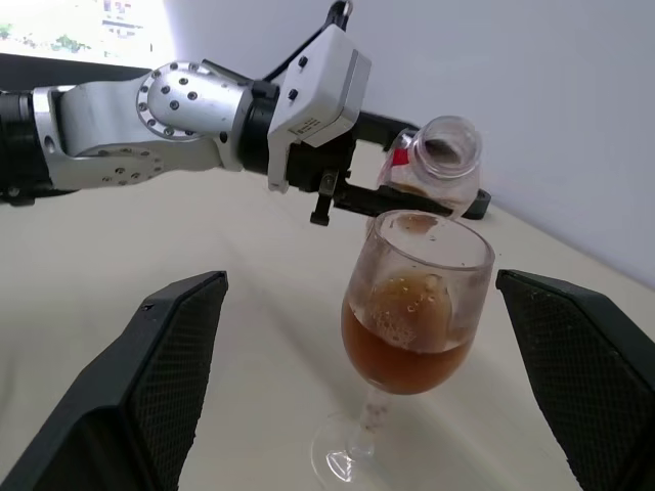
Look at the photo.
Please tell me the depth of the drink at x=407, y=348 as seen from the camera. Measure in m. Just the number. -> 0.175
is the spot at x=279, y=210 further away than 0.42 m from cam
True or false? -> True.
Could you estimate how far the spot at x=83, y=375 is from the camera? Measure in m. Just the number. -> 0.062
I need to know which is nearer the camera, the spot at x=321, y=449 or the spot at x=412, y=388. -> spot at x=412, y=388
